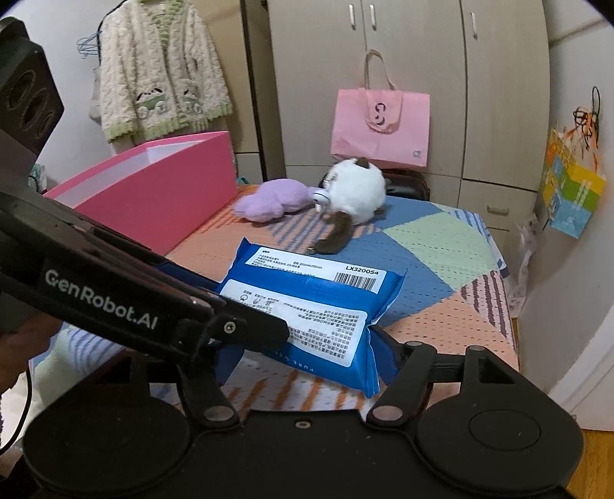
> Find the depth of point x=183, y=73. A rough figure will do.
88 centimetres.
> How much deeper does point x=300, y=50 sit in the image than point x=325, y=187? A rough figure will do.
50 centimetres farther.
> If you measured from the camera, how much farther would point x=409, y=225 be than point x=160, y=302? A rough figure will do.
About 26 centimetres further away.
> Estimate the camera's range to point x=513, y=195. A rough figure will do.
That's 85 centimetres.
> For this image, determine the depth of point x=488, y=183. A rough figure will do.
About 87 centimetres from the camera.
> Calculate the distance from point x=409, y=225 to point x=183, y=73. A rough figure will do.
109 centimetres or so.
